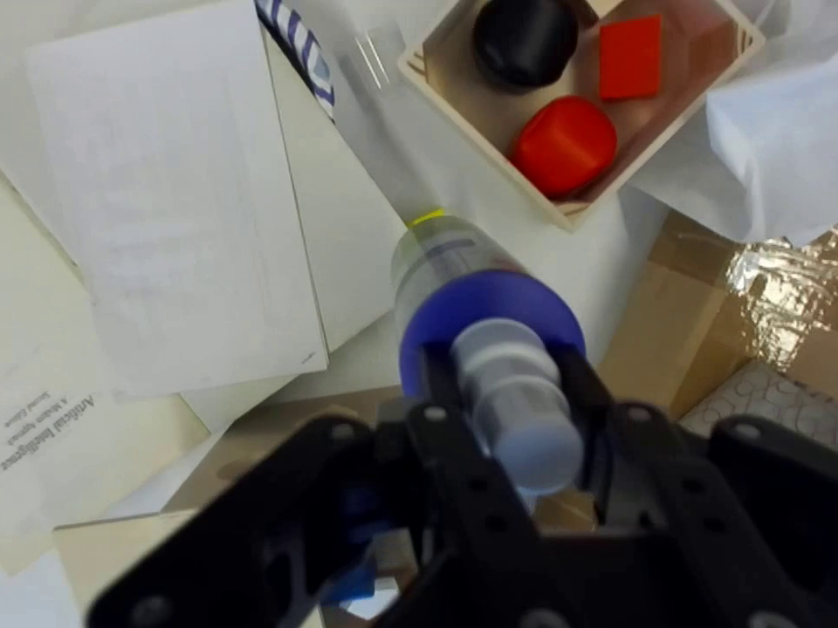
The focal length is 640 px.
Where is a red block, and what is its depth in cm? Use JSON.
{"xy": [629, 37], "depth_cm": 35.3}
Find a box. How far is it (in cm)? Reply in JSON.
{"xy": [710, 37], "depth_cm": 34.8}
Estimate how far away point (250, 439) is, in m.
0.397
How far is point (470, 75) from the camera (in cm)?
38.4
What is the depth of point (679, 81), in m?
0.367
